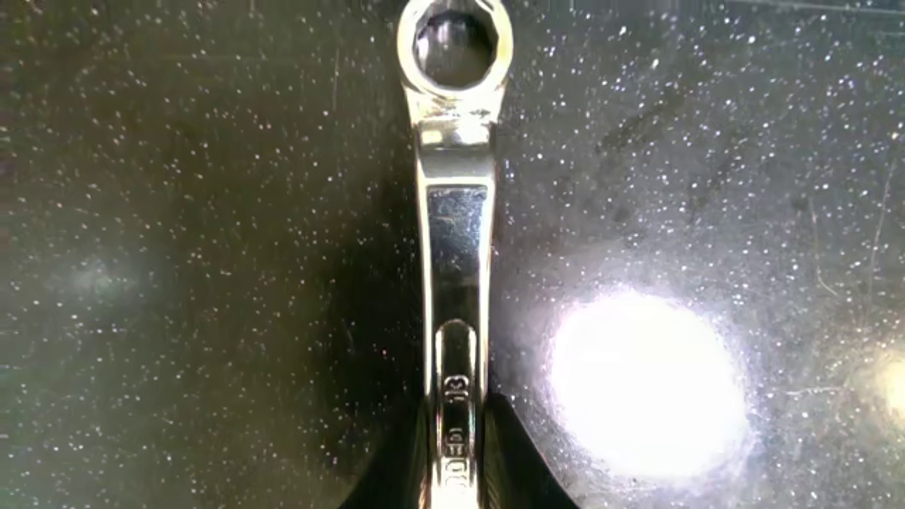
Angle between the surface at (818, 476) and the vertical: 90 degrees
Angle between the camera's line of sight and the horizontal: 85 degrees
